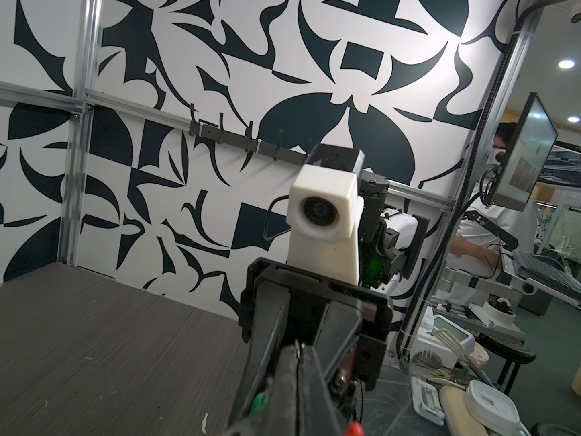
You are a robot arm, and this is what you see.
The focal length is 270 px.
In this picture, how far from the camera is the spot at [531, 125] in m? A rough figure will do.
~0.52 metres
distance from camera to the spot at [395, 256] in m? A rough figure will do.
~0.30 metres
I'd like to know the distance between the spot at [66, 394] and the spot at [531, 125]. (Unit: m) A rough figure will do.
~0.96 metres
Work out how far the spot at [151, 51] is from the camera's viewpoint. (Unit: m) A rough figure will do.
~0.70 metres
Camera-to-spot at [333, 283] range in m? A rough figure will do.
~0.18 metres
